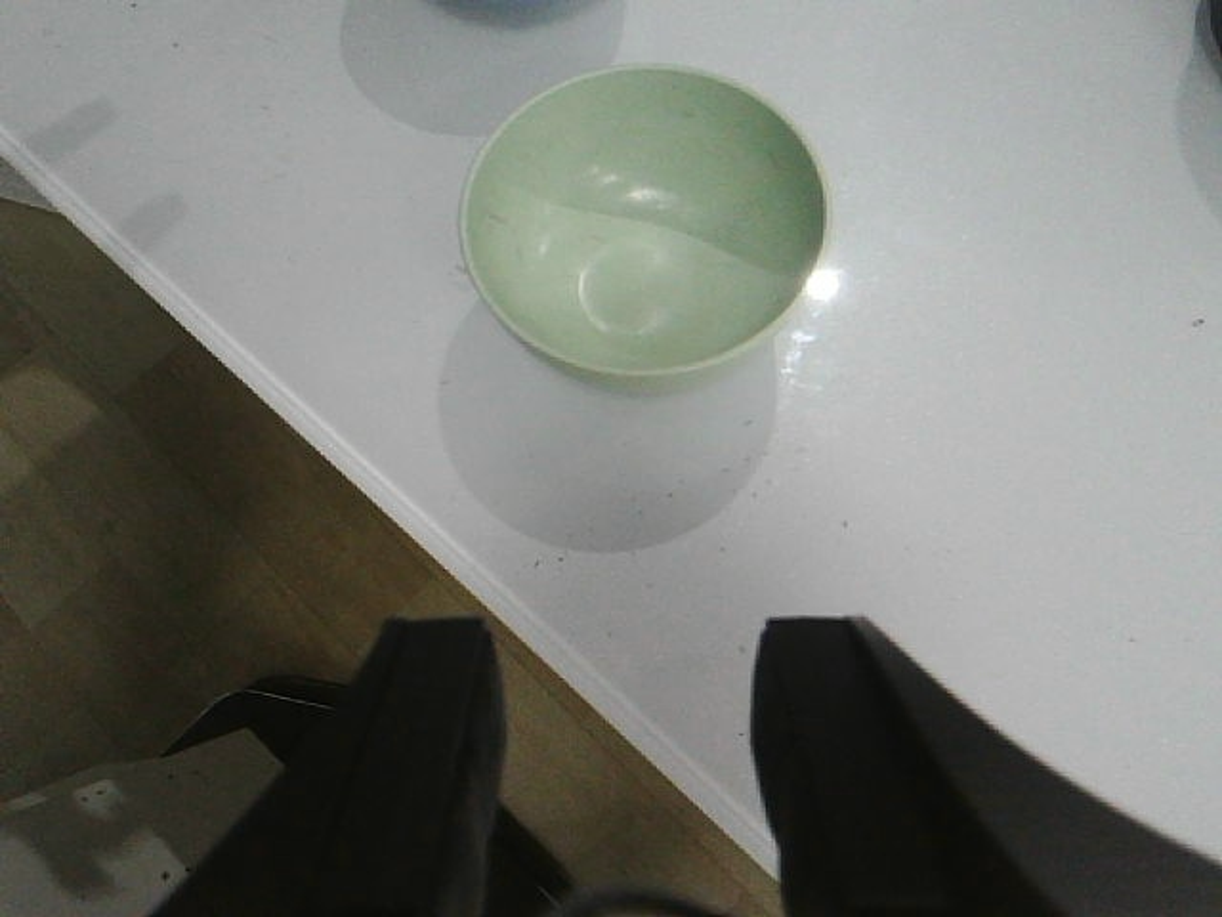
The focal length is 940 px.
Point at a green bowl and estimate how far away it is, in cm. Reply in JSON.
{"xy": [642, 209], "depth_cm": 38.7}
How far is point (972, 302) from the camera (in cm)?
38.7
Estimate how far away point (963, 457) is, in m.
0.362
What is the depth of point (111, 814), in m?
0.674
